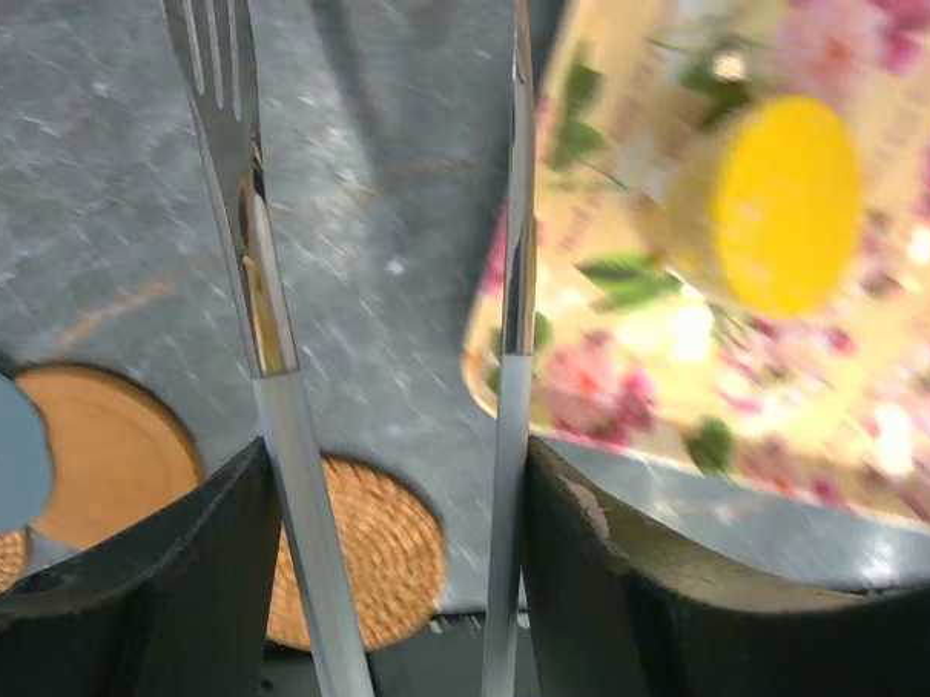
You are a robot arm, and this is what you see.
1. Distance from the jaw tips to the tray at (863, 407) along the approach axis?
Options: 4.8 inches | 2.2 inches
2.2 inches
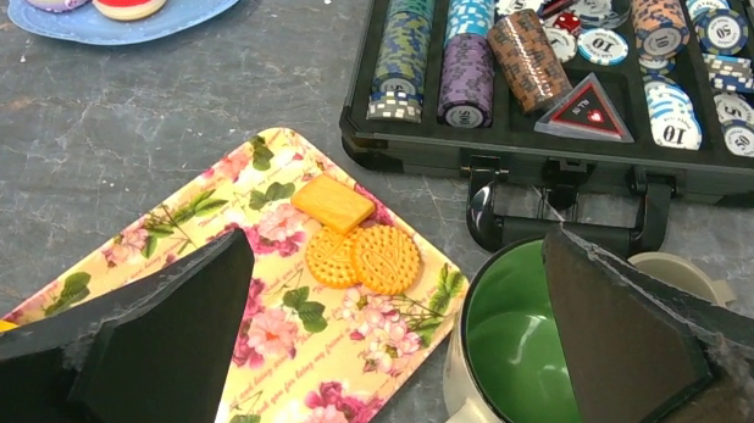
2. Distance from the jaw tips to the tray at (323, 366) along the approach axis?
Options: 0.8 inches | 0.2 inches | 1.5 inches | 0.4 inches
1.5 inches
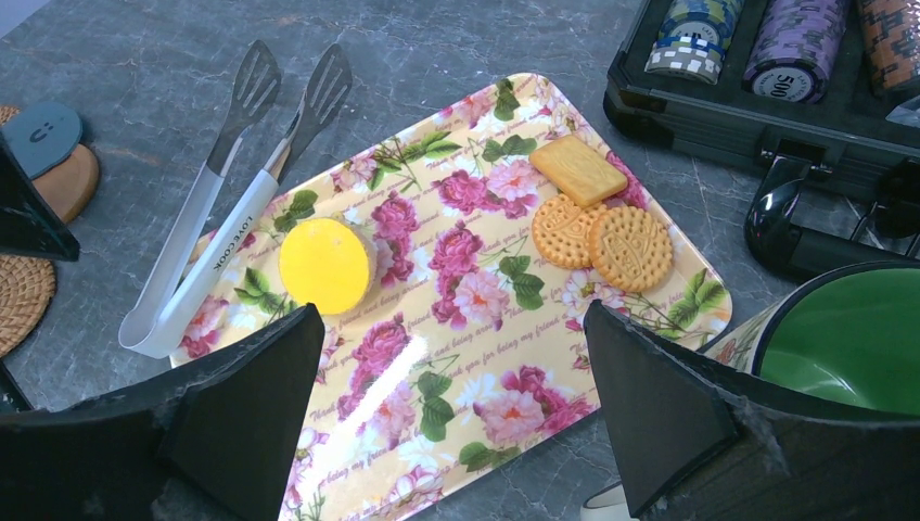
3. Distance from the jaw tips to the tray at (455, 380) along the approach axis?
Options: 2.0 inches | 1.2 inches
1.2 inches
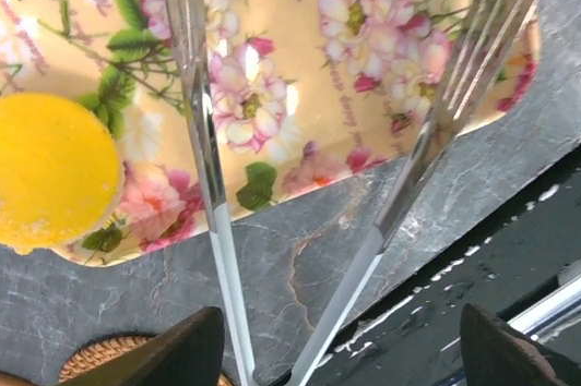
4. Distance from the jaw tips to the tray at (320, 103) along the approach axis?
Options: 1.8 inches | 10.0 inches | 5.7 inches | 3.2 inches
3.2 inches
